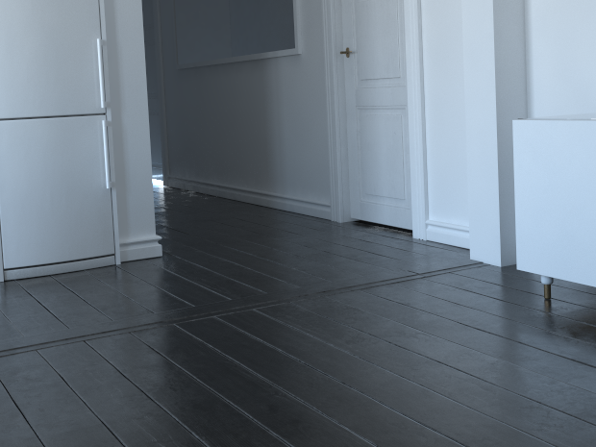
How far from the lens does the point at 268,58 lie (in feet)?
20.8

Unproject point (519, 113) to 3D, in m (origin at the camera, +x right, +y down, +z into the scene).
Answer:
(1.07, -0.53, 4.04)

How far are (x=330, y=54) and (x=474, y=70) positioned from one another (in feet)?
5.35

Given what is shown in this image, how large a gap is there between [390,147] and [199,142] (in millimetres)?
2934

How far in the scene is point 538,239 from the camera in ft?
11.0

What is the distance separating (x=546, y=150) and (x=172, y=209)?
4.03m

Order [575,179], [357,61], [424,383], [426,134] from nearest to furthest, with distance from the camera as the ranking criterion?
[424,383] → [575,179] → [426,134] → [357,61]

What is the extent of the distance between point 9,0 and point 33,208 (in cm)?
105

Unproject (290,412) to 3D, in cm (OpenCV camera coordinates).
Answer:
(-2, 52, 239)

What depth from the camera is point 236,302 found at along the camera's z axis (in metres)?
3.64

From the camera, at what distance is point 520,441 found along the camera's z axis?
6.98 feet

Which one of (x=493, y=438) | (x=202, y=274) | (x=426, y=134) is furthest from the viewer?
(x=426, y=134)

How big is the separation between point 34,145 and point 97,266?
726 mm

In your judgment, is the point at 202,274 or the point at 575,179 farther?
the point at 202,274

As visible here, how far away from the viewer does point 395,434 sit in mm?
2209

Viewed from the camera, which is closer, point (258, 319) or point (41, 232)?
point (258, 319)

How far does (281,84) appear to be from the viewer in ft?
20.4

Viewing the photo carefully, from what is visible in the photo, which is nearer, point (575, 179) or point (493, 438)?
point (493, 438)

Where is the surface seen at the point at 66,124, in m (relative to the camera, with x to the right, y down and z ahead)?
(-1.20, -0.51, 4.37)

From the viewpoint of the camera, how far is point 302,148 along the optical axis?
6.05 metres

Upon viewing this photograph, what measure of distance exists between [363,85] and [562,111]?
68.7 inches

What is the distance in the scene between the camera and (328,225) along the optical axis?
558cm

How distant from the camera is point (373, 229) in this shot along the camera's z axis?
5342mm
